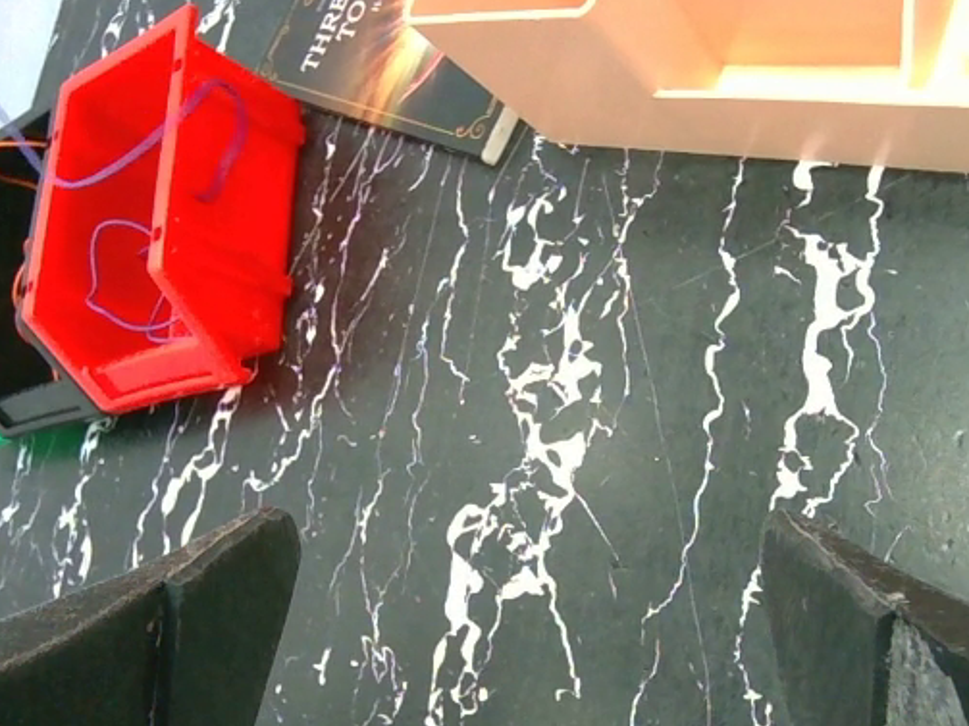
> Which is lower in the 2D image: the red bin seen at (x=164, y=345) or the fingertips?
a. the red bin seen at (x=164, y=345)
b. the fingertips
b.
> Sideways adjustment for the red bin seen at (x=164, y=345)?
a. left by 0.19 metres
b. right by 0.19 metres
a.
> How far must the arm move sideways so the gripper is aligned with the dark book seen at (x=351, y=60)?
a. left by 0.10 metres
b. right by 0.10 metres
a.
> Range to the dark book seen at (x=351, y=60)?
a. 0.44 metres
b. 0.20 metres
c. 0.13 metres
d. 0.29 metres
a.
